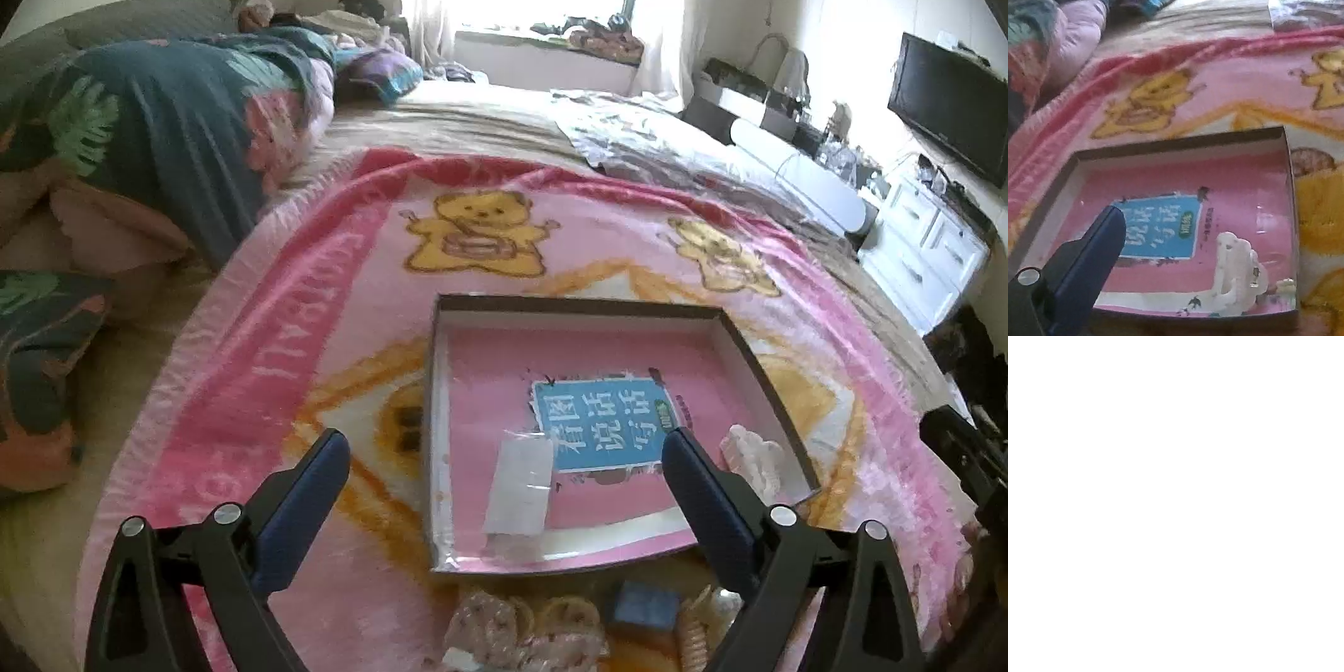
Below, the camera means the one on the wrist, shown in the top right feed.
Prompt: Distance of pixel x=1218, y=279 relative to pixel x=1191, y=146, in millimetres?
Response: 193 mm or so.

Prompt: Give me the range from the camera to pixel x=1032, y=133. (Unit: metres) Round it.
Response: Pixel x=1032, y=133 sits about 0.62 m away.

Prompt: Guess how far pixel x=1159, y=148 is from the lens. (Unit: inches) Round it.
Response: Approximately 16 in.

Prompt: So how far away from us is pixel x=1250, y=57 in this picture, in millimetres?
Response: Pixel x=1250, y=57 sits about 596 mm away.

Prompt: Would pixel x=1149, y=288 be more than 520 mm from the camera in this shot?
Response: No

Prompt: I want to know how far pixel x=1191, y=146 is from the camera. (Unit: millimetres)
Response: Roughly 397 mm from the viewpoint.

